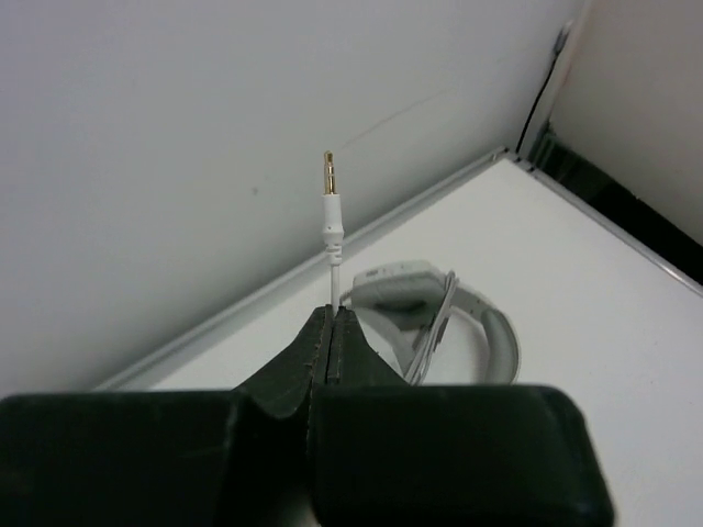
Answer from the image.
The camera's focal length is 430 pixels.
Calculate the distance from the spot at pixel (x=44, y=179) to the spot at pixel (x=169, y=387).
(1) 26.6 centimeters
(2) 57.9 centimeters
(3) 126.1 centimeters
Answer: 1
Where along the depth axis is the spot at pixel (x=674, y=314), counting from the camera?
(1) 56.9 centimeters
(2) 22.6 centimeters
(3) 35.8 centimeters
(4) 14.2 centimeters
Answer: 1
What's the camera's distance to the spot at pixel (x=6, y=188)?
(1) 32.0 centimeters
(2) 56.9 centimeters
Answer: 1
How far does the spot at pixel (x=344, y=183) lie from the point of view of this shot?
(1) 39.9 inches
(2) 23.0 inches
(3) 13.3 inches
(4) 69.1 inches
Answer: 2
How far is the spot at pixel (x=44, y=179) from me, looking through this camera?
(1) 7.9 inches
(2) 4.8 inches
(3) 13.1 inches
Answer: 3
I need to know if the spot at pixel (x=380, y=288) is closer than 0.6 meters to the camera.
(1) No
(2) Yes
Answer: 2
